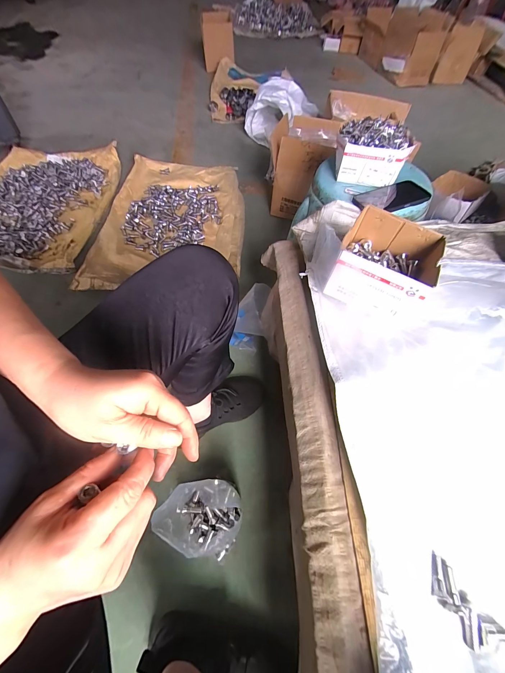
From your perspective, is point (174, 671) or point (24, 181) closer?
point (174, 671)

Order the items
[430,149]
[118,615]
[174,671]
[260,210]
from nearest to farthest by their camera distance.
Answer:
1. [174,671]
2. [118,615]
3. [260,210]
4. [430,149]

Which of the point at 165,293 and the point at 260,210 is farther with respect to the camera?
the point at 260,210

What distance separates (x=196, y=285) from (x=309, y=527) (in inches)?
12.80

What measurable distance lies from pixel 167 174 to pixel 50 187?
0.490m

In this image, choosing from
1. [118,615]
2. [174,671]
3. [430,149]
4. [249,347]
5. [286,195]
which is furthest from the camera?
[430,149]

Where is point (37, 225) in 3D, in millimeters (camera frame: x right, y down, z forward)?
(-803, -412, 1031)

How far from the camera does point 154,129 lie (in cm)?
159.0

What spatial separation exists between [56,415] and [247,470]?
49.5 cm

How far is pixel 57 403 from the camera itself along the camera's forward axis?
0.197m

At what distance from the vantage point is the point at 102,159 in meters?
1.269

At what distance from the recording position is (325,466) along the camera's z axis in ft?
1.108

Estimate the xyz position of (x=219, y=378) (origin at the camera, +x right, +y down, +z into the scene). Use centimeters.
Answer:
(-6.3, 8.2, 53.6)

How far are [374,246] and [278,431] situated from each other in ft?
1.442

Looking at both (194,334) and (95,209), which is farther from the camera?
(95,209)

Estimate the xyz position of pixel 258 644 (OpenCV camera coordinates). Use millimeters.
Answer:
(10, 483, 433)

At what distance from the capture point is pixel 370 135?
0.597 m

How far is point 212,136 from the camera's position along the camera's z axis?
1.572 m

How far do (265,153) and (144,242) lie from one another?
2.990ft

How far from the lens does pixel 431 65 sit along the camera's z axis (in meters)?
1.753

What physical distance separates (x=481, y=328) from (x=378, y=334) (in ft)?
0.470

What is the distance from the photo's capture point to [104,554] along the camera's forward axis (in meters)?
0.169

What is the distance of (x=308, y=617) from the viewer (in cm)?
41.1
